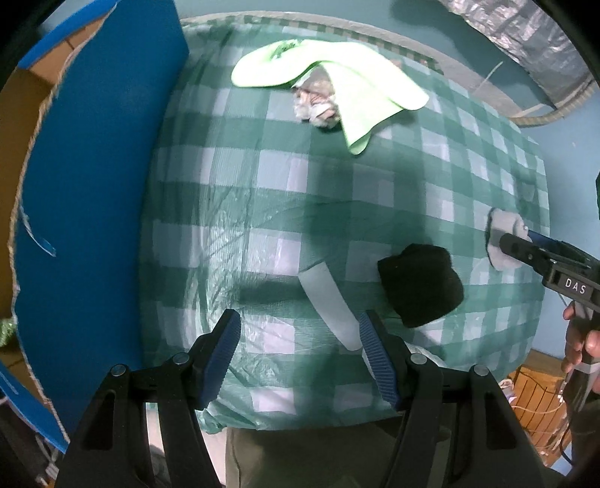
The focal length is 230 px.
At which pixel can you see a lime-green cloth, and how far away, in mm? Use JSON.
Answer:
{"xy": [338, 83], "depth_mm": 111}

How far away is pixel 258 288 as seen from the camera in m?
0.155

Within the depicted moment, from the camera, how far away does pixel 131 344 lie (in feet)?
0.412

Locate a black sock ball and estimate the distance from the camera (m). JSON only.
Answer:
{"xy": [422, 285], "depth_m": 0.135}

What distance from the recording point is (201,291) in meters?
0.149

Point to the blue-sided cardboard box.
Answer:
(86, 188)

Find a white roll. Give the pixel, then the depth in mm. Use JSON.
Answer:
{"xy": [328, 304], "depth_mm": 162}

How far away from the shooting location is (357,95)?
0.117m

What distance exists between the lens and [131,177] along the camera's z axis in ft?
0.385

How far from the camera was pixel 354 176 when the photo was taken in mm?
164

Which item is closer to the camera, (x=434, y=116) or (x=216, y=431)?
(x=216, y=431)

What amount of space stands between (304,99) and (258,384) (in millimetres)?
208

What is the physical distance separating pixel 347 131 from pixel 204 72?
14.2 cm

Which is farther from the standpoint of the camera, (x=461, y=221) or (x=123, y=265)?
(x=461, y=221)

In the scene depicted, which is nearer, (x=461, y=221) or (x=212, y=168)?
(x=212, y=168)

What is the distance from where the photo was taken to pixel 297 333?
0.159m

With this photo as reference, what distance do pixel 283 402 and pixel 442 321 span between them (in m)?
0.158

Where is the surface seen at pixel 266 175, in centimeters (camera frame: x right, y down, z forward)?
(-2.3, -5.4, 15.5)

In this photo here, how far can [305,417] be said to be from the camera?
160 millimetres

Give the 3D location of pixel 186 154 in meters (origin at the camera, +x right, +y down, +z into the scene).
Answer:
(-0.083, -0.073, 0.145)

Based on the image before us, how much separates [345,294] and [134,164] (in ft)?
0.581
